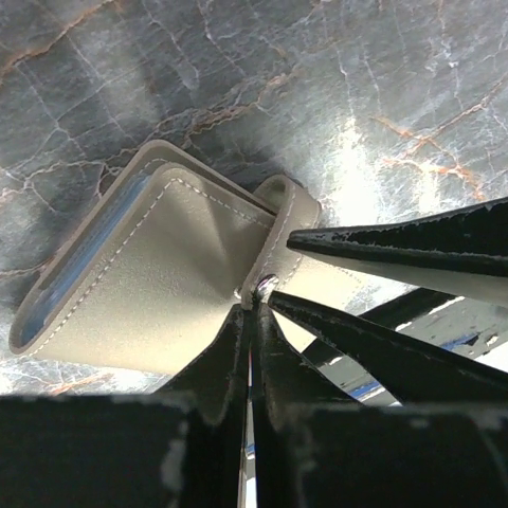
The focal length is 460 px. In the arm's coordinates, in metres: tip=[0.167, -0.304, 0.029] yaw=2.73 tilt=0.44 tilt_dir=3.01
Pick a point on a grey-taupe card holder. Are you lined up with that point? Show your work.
Grey-taupe card holder: pixel (173, 249)
Going straight down, the gripper lands at: (223, 264)
Gap right in the image ≈ -0.020 m
Gap up in the image ≈ 0.034 m
Image right, in the arm's axes = (cos(yaw), sin(yaw)) = (cos(2.73), sin(2.73)) = (-0.916, 0.400)
Image up, in the arm's axes = (-sin(yaw), cos(yaw)) = (-0.400, -0.916)
Move = gap right × image right + gap up × image up = -0.020 × (-0.916, 0.400) + 0.034 × (-0.400, -0.916) = (0.005, -0.039) m
Target = tip + move = (0.167, -0.304) + (0.005, -0.039) = (0.172, -0.343) m
Length of the move = √(0.005² + (-0.039)²) = 0.039 m
Lined up (within 0.02 m)? 0.039 ≥ 0.02, so no
